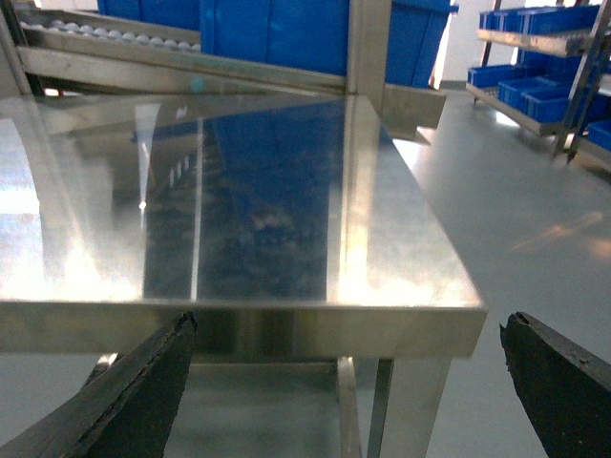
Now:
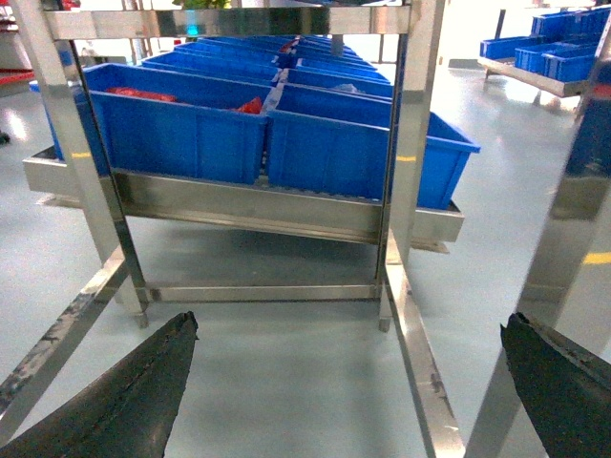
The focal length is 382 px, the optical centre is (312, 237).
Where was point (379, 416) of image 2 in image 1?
out of view
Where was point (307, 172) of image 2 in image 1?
hidden
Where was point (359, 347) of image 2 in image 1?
[320, 421]
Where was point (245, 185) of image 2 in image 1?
hidden
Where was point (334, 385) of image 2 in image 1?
out of view
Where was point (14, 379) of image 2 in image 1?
out of view
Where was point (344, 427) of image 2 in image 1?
out of view
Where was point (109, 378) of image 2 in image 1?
on the gripper
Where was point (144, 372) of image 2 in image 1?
on the gripper
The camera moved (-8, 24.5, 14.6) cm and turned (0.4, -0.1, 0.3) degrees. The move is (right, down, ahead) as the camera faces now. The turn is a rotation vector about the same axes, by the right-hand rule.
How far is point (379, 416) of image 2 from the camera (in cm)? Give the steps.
Match in image 1: out of view, so can't triangulate
Depth by eye ≈ 70.4 cm
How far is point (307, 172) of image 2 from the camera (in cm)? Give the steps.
Match in image 1: hidden, so can't triangulate
Depth by eye ≈ 87.2 cm
